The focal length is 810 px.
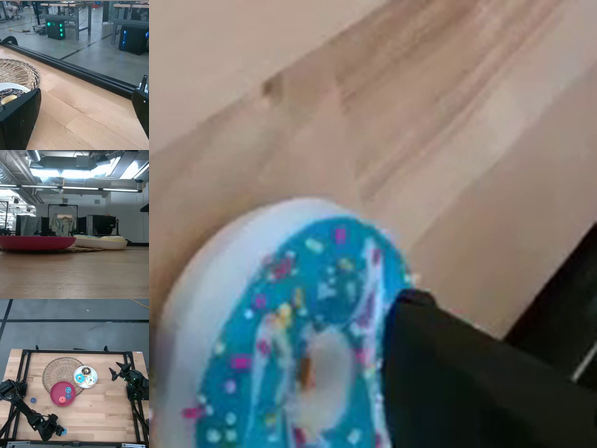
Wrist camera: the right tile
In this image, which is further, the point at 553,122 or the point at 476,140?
the point at 553,122

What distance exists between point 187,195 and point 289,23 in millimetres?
31

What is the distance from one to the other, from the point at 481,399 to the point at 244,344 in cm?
3.2

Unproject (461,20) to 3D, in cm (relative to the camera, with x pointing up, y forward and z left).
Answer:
(3.9, 16.1, -1.6)

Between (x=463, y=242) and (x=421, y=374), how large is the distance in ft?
0.295

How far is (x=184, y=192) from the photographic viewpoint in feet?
0.343

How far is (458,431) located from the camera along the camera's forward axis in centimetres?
8.1

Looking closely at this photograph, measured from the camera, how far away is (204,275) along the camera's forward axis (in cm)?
10.0

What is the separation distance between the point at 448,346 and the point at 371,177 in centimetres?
5.9

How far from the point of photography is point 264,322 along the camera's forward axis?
0.331 ft

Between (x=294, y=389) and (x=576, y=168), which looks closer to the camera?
(x=294, y=389)

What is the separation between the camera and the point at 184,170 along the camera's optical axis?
0.341ft

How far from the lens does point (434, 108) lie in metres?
0.157

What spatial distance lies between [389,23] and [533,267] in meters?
0.089

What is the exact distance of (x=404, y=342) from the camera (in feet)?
0.307

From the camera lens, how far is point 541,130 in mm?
201

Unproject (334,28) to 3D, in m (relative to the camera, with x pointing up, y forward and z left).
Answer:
(0.031, 0.127, 0.006)

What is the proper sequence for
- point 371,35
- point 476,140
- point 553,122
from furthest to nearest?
point 553,122 → point 476,140 → point 371,35

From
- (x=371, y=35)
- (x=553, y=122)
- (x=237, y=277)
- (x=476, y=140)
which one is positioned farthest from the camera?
(x=553, y=122)

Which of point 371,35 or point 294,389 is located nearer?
point 294,389

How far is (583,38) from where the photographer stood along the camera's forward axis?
21.5 cm

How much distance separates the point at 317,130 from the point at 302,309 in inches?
1.34

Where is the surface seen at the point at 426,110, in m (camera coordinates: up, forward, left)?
(0.021, 0.156, -0.009)
